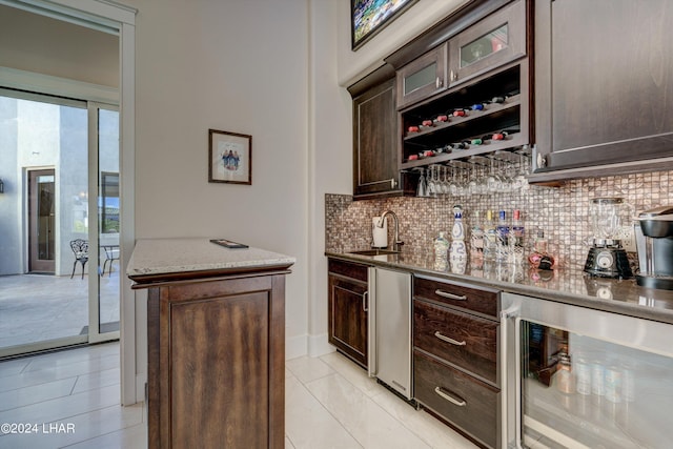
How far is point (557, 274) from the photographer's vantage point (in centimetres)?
161

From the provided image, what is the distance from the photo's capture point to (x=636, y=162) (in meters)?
1.27

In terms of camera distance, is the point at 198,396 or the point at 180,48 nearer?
the point at 198,396

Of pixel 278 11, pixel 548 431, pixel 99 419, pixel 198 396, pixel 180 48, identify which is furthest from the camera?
pixel 278 11

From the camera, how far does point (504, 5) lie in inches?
65.1

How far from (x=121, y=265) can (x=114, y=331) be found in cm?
144

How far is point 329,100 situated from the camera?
2865mm

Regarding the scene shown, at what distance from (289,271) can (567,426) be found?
130 centimetres

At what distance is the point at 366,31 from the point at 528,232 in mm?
1996

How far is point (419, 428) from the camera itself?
69.6 inches

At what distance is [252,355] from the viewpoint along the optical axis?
118 cm

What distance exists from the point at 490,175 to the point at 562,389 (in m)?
1.28

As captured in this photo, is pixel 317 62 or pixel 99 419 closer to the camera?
pixel 99 419

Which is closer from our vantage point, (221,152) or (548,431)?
(548,431)

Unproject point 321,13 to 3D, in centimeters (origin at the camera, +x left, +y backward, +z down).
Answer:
(14, -285, -191)

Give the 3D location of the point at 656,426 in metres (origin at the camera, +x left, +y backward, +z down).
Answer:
(-1.08, -1.07, 0.68)

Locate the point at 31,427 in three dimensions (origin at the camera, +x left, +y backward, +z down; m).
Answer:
(1.73, -1.79, 1.15)

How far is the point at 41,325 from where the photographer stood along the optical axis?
9.86ft

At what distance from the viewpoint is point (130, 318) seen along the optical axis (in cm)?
210

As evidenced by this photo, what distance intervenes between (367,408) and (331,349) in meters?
0.90

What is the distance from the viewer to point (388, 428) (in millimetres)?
1776

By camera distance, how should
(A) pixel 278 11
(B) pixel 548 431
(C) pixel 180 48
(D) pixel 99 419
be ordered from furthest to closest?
(A) pixel 278 11 > (C) pixel 180 48 > (D) pixel 99 419 > (B) pixel 548 431

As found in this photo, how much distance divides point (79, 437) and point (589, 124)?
9.81 feet
